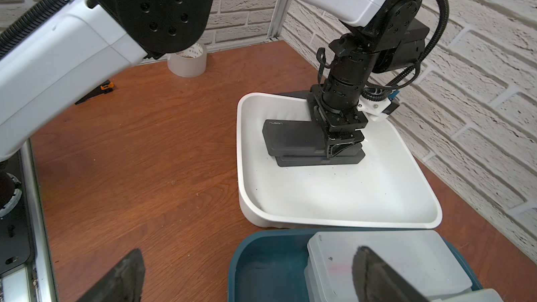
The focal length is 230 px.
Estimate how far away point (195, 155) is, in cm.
42.3
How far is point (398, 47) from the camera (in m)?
0.292
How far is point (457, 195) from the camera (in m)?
0.497
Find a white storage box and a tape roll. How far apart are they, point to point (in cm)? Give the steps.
White storage box: pixel (376, 192), depth ≈ 45.2 cm
Tape roll: pixel (187, 62), depth ≈ 53.7 cm
Difference across the image ≈ 48.6 cm
Depth difference = 53.7 − 45.2 = 8.5 cm
Straight-line distance = √(difference across the image² + depth difference²) = √(48.6² + 8.5²) = 49.3 cm
